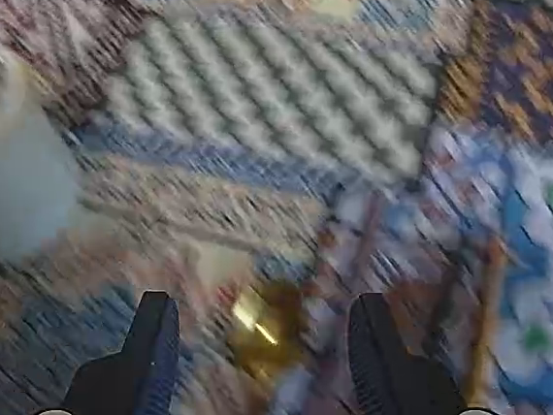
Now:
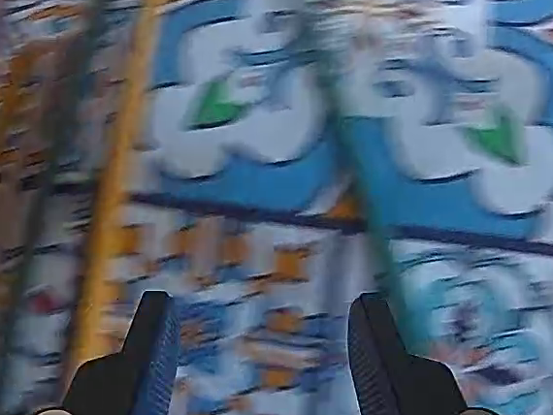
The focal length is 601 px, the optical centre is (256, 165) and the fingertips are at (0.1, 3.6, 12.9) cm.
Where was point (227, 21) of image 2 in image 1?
[537, 279]
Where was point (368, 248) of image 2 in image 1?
out of view
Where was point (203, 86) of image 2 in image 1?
[528, 325]
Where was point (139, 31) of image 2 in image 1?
[487, 285]
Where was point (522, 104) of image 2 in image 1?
out of view
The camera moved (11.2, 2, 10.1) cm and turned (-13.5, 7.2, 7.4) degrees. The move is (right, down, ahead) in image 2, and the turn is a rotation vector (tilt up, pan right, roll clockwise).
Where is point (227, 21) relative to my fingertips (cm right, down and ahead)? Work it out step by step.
Same point in image 1: (537, 279)
Lens distortion: too large to triangulate
Depth: about 17.6 cm
Right of the camera = (x - centre x) * depth / focal length = (227 - 256) * 17.6 / 601 = -0.8 cm
Down from the camera = (y - centre y) * depth / focal length = (21 - 165) * 17.6 / 601 = -4.2 cm
Offset = (right, down, depth) - fingertips = (-0.8, -4.2, 17.6) - (0.1, 3.6, 12.9) = (-0.9, -7.8, 4.7) cm
Between the fingers? no
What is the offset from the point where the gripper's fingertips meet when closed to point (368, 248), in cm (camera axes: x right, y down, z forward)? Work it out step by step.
Same point in image 1: out of view, so can't triangulate
Depth: about 14.8 cm
Right of the camera = (x - centre x) * depth / focal length = (368 - 256) * 14.8 / 601 = 2.8 cm
Down from the camera = (y - centre y) * depth / focal length = (248 - 165) * 14.8 / 601 = 2.0 cm
Offset = (right, down, depth) - fingertips = (2.8, 2.0, 14.8) - (0.1, 3.6, 12.9) = (2.7, -1.6, 1.9) cm
Between the fingers? no
